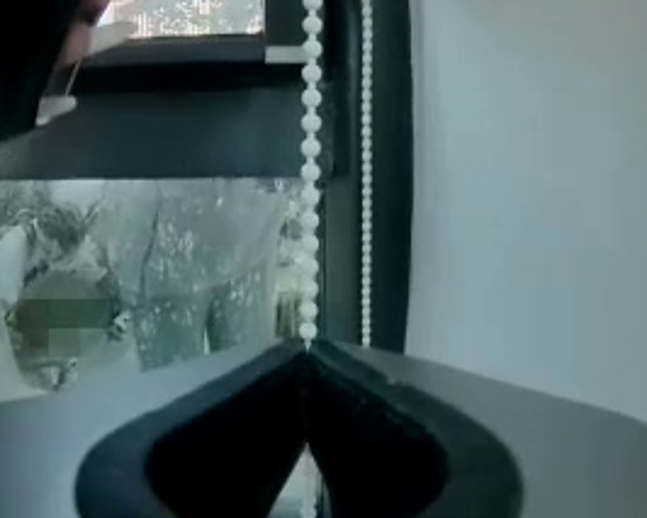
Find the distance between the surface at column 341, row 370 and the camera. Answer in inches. 3.7
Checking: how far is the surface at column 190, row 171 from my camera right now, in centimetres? 23.3
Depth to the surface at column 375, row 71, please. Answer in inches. 6.9
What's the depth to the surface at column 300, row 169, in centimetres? 23.8
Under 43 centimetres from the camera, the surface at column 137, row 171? yes
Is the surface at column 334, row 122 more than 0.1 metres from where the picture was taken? yes
